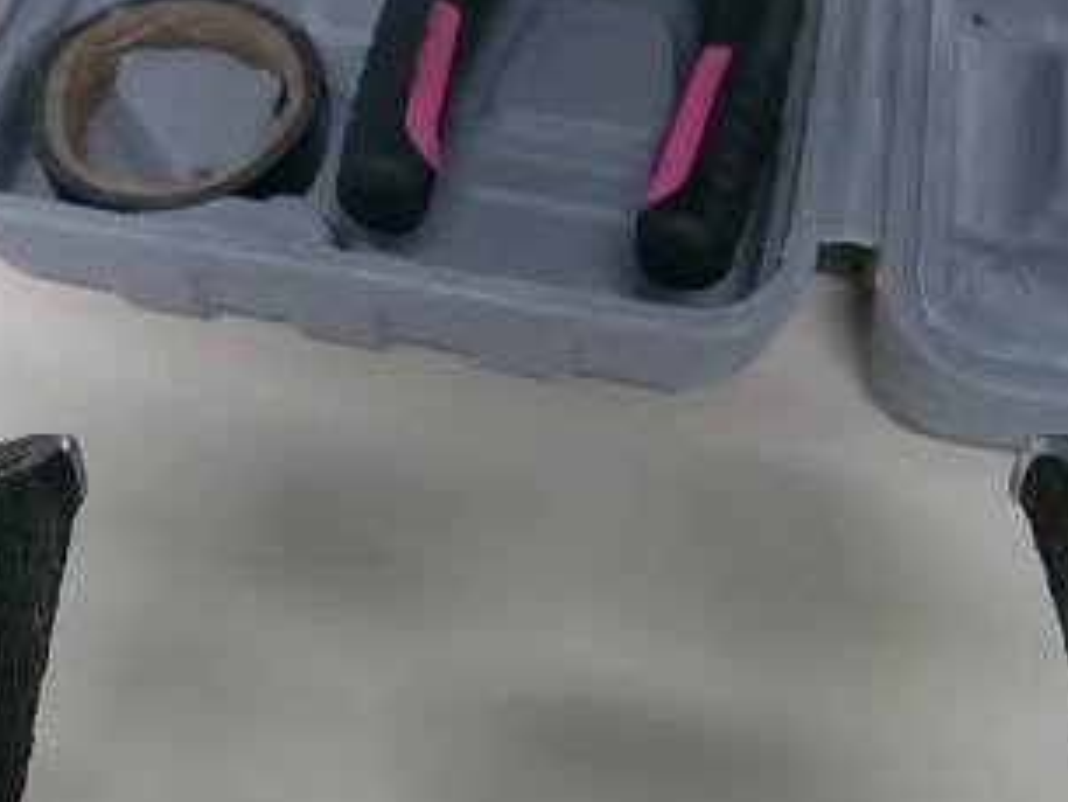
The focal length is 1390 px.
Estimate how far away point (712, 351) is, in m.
0.174
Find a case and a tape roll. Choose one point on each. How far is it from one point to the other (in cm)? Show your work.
Case: at (1066, 99), depth ≈ 20.2 cm
Tape roll: at (68, 78), depth ≈ 20.4 cm
Offset in the image plane ≈ 14.7 cm
Depth offset = 20.4 - 20.2 = 0.2 cm
Total distance = sqrt(offset in the image plane^2 + depth offset^2) = sqrt(14.7^2 + 0.2^2) = 14.7 cm
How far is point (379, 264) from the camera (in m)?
0.177
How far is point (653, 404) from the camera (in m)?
0.185
